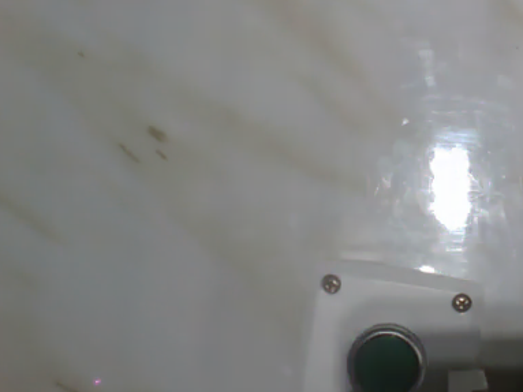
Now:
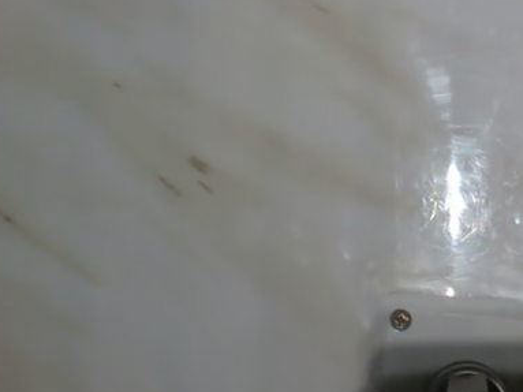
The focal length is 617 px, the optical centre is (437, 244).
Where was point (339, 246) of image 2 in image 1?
[288, 217]
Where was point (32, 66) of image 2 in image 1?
[1, 32]
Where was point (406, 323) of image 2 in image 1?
[336, 287]
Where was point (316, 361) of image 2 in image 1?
[262, 323]
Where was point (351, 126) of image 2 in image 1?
[304, 105]
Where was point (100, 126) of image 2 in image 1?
[64, 93]
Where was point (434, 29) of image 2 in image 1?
[386, 17]
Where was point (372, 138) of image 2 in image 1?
[323, 117]
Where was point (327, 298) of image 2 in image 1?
[274, 265]
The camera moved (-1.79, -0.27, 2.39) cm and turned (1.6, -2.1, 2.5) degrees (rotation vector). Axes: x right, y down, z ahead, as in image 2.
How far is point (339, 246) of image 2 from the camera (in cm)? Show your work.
In image 1: (288, 217)
Lens distortion: small
Corrected for the turn = (288, 217) rotated by (-1.6, 2.1, -2.5) degrees = (311, 240)
Shift in x = 311 − 339 = -28 px
Pixels from centre = 311 − 437 = -126 px
Depth = (focal length × move right − pixels from centre × move ahead) / shift = (617 × (-1.79) − (-126) × 2.39) / (-28) = (-1104.43 − (-301.14)) / (-28) = -803.29 / (-28) = 28.7 cm
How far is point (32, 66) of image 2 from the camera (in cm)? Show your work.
In image 1: (1, 32)
Lens distortion: small
Corrected for the turn = (1, 32) rotated by (-1.6, 2.1, -2.5) degrees = (30, 74)
Shift in y = 74 − 66 = 8 px, too small to triangulate
Estimated depth ≈ 29.6 cm
